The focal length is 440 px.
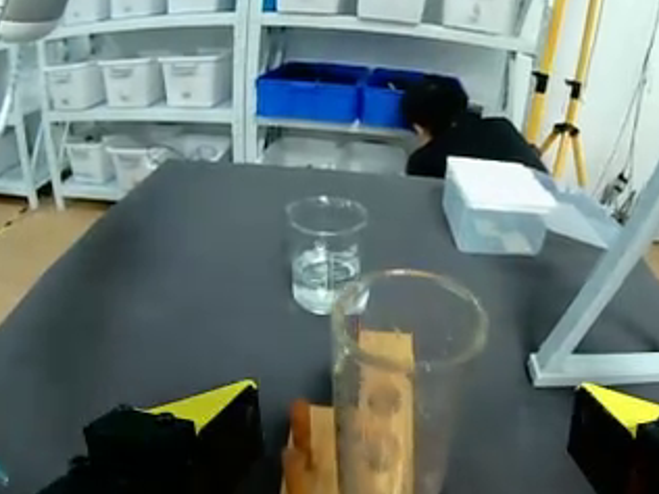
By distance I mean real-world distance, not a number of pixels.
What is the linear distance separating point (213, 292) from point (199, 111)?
1604 mm

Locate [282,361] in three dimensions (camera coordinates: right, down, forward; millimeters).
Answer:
(-38, 86, 327)

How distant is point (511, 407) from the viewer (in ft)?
0.93

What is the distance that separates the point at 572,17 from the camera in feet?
5.77

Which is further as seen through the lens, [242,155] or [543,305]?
[242,155]

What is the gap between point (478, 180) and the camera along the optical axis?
472 mm

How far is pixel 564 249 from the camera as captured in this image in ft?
1.55

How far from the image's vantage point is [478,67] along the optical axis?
201.4 centimetres

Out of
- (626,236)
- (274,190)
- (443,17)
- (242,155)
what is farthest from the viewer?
(242,155)

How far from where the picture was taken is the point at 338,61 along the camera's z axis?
6.949ft

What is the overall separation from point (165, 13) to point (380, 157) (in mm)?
1220

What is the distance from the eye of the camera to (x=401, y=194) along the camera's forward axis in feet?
1.93

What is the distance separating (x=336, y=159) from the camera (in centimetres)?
201.8

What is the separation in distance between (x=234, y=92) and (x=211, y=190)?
4.303 ft

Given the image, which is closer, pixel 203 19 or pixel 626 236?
pixel 626 236

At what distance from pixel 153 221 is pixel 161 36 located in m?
2.03

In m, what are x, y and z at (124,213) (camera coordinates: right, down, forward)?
(-0.264, -0.040, 0.518)

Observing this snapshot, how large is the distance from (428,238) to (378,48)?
1854 millimetres

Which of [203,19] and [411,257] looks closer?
[411,257]

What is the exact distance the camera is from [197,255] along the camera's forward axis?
448mm

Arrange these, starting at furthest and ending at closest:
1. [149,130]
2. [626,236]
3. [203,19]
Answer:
[149,130]
[203,19]
[626,236]

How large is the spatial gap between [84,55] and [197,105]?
1.09m

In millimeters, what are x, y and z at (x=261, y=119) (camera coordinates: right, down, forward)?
(-291, -514, 1747)
